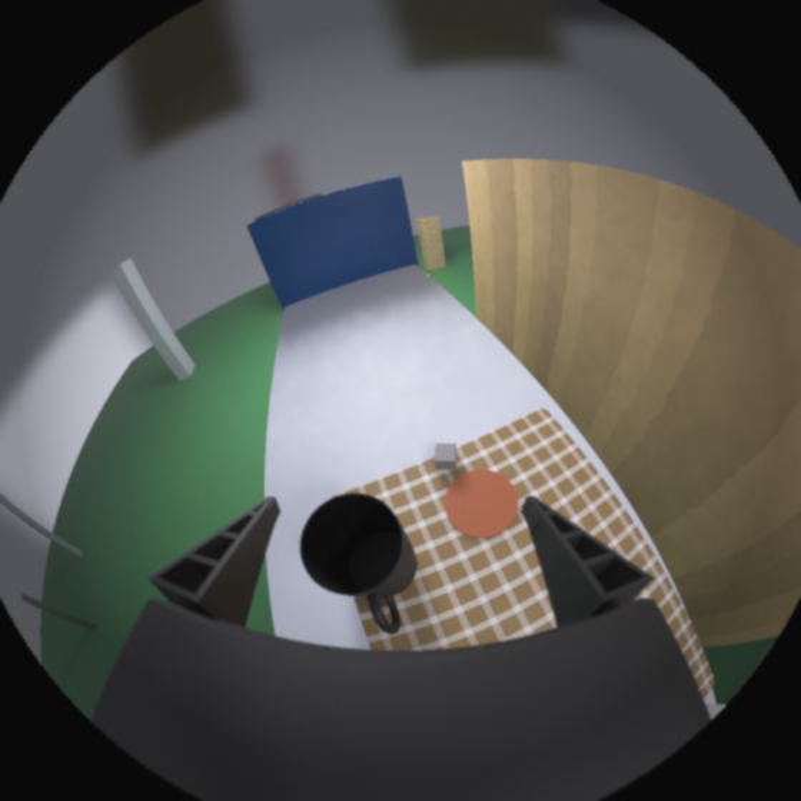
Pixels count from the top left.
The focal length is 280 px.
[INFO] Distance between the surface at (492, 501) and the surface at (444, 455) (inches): 4
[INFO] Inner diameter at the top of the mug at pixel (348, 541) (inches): 4
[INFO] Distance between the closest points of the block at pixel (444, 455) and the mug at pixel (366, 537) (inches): 4
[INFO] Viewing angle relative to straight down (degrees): 44
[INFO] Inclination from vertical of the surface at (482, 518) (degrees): 90
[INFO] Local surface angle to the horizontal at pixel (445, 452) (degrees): 1
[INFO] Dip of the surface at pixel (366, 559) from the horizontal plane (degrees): 0
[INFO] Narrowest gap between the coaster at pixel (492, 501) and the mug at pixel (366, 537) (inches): 2
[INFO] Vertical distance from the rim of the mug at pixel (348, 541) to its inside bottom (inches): 5
